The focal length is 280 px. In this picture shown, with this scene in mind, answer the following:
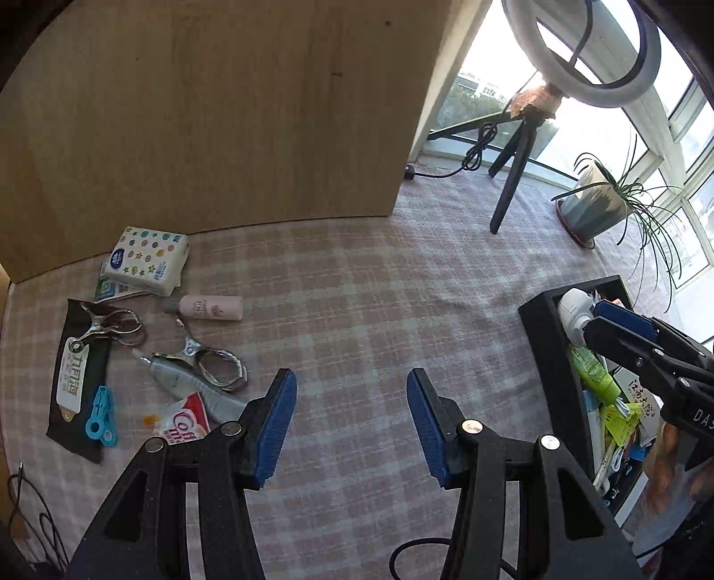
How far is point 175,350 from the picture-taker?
18.9 centimetres

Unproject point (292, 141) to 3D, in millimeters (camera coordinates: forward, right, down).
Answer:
(197, -49, -132)

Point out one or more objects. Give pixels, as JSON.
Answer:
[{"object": "dark pouch", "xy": [79, 429]}]

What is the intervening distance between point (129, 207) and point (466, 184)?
0.430 m

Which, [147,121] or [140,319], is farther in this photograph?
[140,319]

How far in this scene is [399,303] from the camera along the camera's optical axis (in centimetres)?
25.0

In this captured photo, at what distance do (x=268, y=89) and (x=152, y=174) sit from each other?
120mm

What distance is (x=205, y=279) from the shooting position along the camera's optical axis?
0.221 meters

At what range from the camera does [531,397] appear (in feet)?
0.774

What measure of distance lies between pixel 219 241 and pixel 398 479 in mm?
265

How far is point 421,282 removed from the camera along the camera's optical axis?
266 mm

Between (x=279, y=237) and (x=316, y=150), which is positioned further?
(x=279, y=237)

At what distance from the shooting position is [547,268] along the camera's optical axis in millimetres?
329

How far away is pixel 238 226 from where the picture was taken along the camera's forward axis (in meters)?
0.250

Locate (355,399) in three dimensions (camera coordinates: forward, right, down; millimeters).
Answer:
(206, 3, 77)

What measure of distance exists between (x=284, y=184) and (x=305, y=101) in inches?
3.16

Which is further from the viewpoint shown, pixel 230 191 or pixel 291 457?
pixel 230 191

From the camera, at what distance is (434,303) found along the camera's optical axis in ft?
0.846
